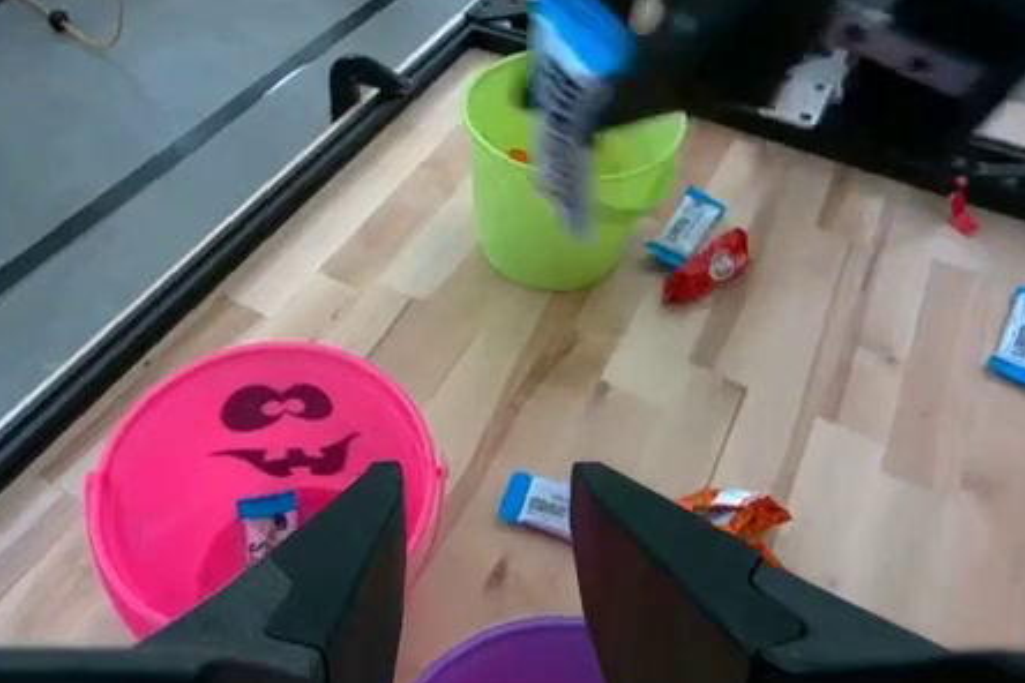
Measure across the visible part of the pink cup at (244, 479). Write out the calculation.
Actual size ~ 14.7 cm
Edges: (89, 511), (433, 442)
Size in pixels = sqrt((433 - 89)**2 + (511 - 442)**2) = 351 px
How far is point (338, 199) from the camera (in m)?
0.60
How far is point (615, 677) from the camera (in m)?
0.09
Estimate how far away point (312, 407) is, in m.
0.39
